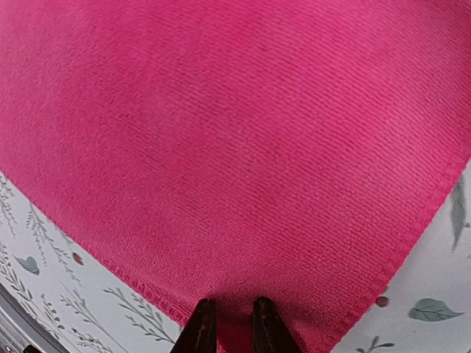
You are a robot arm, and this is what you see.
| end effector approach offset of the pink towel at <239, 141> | 15 mm |
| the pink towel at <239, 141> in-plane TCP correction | right 1 mm / up 60 mm |
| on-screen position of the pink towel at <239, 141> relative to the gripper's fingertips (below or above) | above |
